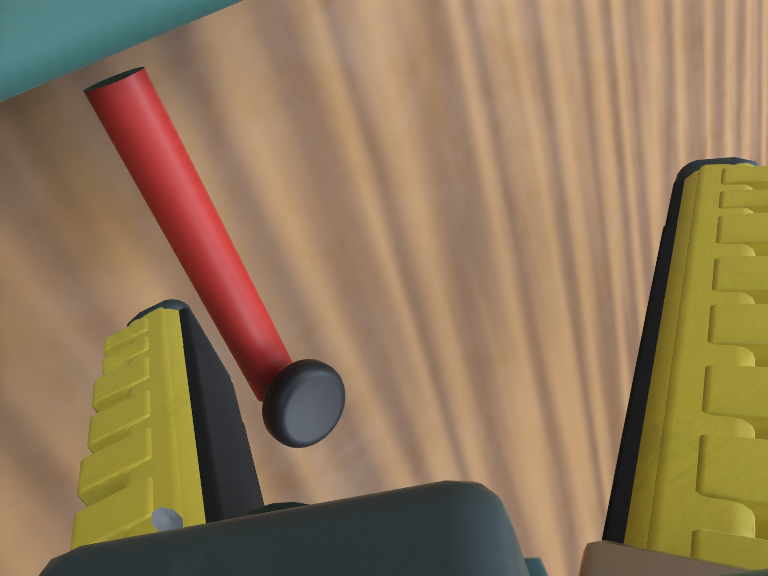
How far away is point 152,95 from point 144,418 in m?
0.09

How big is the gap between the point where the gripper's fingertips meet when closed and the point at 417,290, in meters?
0.19

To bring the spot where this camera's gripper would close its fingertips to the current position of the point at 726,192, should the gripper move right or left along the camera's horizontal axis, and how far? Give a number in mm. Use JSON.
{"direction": "right", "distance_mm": 50}

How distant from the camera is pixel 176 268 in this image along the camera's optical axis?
241 mm

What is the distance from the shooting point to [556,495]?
1.574 feet

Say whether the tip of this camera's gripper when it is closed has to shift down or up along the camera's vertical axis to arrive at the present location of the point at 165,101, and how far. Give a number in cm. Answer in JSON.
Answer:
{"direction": "up", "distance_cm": 6.7}

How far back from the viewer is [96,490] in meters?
0.10

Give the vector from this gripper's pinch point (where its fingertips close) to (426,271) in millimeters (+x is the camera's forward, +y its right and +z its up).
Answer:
(189, 13, 9)

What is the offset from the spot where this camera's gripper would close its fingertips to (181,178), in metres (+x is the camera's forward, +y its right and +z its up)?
(0.021, -0.063, 0.029)

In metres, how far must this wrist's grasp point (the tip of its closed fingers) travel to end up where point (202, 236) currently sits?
0.07

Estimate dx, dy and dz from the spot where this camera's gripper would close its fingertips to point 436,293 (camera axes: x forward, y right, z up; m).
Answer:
(0.198, 0.019, -0.003)

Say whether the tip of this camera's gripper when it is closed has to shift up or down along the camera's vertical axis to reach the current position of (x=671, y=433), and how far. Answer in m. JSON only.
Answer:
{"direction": "down", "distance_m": 0.017}

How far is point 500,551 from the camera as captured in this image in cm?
3.2

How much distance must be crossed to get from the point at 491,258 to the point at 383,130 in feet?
0.37

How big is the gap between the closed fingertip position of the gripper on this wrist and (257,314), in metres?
0.07

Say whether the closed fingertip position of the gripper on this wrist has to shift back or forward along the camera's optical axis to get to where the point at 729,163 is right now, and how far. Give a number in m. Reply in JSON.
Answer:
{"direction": "back", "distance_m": 0.025}

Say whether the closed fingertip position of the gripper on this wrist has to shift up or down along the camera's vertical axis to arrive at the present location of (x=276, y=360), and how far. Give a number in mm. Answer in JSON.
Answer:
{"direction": "down", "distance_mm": 23}

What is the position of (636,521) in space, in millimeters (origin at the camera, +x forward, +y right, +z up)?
(66, 27, -25)

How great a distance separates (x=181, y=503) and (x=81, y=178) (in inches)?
6.26

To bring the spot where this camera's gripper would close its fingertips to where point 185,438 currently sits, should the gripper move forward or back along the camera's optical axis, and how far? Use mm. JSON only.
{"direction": "back", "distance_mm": 41}
